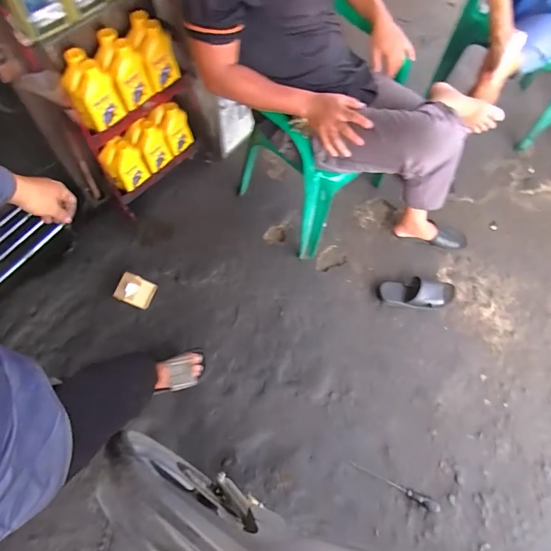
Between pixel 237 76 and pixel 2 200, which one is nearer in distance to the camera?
pixel 2 200

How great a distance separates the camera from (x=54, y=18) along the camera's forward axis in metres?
0.87

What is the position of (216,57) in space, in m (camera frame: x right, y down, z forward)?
(-0.136, -0.500, 0.924)

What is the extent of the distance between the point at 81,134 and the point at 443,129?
106.7 cm

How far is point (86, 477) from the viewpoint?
1.23 metres

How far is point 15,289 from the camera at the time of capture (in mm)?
1495

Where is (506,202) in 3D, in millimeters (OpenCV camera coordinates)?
(963, -303, 1684)

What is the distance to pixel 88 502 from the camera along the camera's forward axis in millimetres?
1222

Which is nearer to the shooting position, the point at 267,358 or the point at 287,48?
the point at 287,48

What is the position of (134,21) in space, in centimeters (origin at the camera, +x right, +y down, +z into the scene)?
(-40.6, -73.3, 116.3)

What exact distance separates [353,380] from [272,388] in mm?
277

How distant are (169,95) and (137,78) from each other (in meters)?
0.13

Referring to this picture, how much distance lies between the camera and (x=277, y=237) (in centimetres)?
158.3

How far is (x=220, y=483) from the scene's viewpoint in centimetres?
97.8

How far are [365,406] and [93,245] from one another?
1193 mm

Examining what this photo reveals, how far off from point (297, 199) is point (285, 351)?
0.65 m

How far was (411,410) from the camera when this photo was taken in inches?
52.98

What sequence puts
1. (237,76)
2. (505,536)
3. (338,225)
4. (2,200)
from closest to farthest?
(2,200) < (237,76) < (505,536) < (338,225)

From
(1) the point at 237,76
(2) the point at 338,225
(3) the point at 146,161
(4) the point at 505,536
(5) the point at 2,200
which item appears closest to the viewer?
(5) the point at 2,200

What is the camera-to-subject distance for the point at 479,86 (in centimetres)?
136.3

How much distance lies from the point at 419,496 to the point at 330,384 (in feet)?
1.39

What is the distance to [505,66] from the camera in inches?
51.35

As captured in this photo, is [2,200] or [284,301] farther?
[284,301]
